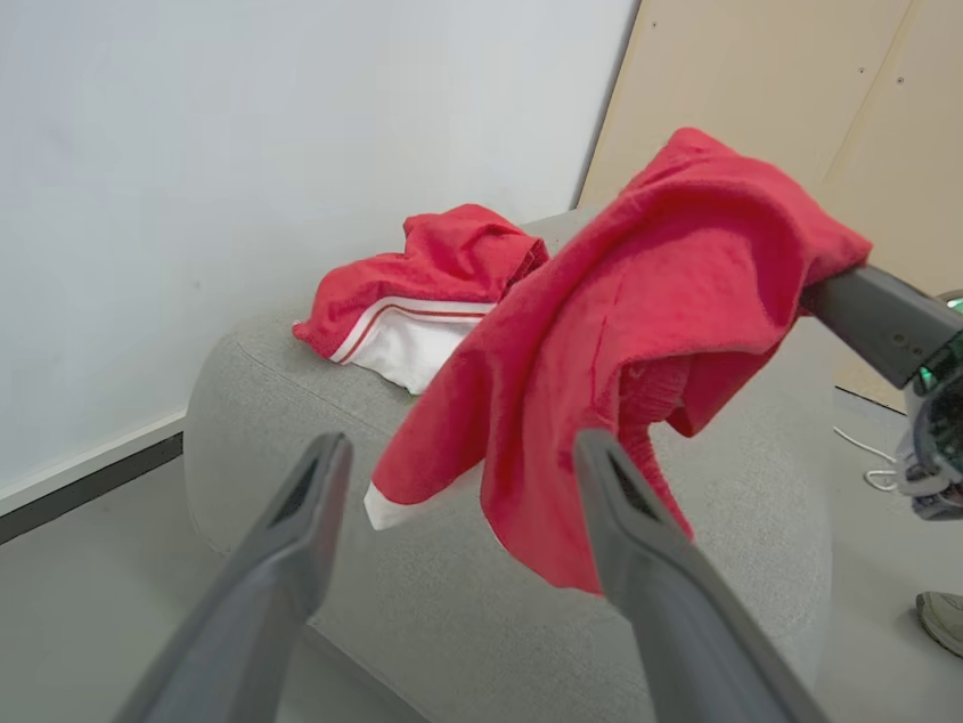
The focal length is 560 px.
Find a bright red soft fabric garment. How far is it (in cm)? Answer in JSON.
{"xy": [628, 336], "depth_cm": 15.2}
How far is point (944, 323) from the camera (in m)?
0.16
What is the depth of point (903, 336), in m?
0.17
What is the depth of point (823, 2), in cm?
110.0
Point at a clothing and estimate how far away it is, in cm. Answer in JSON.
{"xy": [400, 302], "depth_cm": 44.1}
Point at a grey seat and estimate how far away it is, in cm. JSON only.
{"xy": [502, 654], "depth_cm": 38.8}
